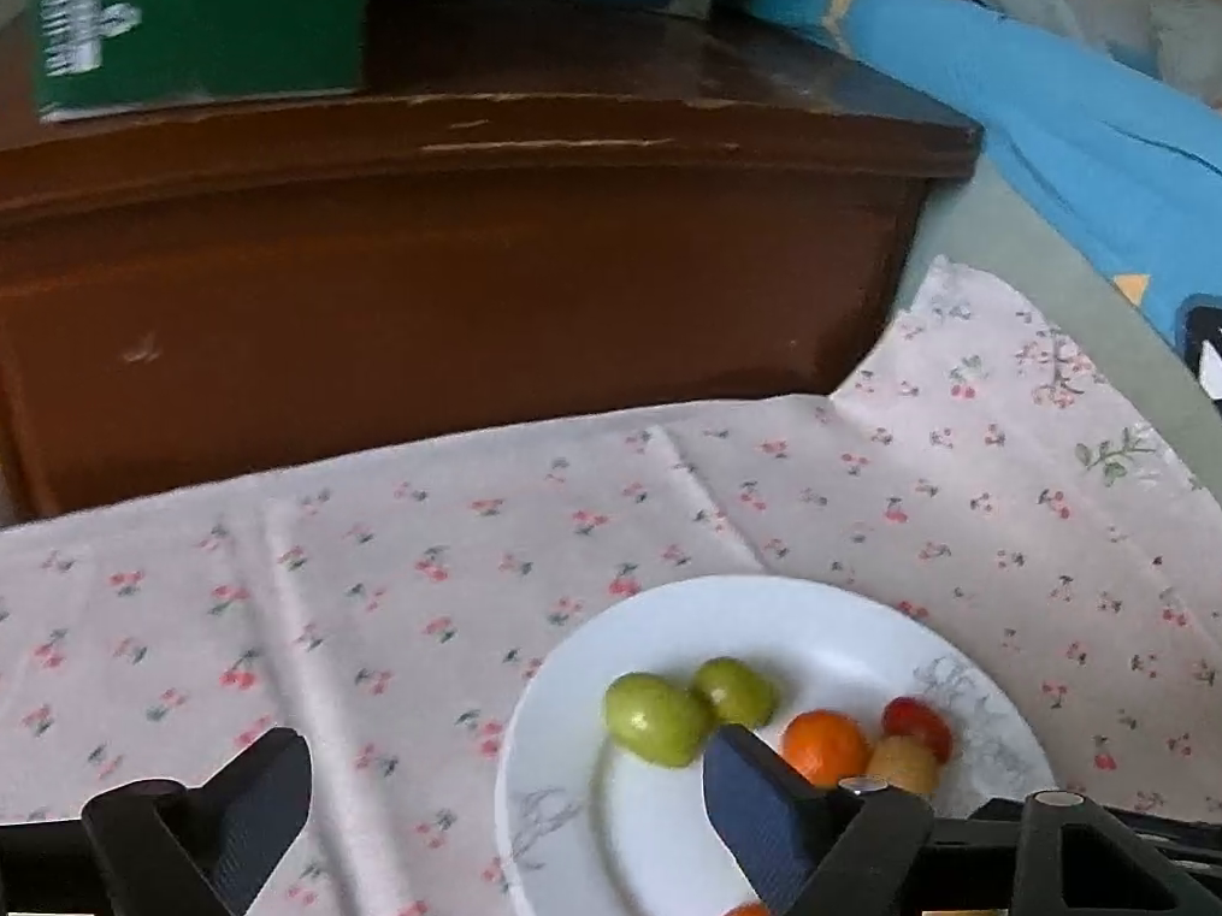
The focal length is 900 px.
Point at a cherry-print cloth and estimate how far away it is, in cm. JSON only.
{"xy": [377, 600], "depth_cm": 33.7}
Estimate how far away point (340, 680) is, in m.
0.310
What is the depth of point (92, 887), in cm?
8.5
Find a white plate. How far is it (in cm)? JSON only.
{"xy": [618, 882], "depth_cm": 25.5}
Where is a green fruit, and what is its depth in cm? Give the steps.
Pixel: (651, 714)
Edges: (636, 755), (672, 684)
Apparent size = √((672 − 636)² + (755 − 684)²) = 80 px
Physical size ≈ 2.6 cm
Depth = focal length × physical size ÷ apparent size = 900 × 2.6 ÷ 80 = 29.2 cm
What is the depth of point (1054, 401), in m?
0.362
